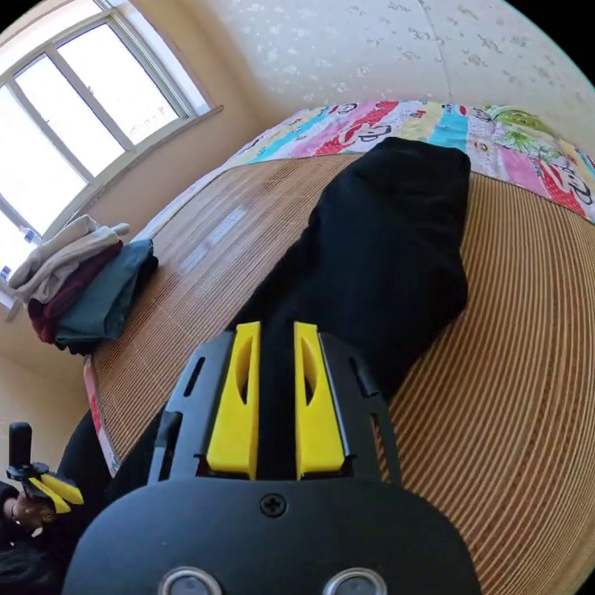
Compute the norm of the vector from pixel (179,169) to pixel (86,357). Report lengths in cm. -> 121.4 cm
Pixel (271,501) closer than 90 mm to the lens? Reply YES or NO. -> YES
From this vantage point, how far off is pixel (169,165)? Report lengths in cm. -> 111.6 cm
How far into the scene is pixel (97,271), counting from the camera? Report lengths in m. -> 0.379 m
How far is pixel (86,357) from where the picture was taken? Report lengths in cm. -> 40.4 cm
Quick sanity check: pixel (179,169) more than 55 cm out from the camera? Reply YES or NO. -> YES
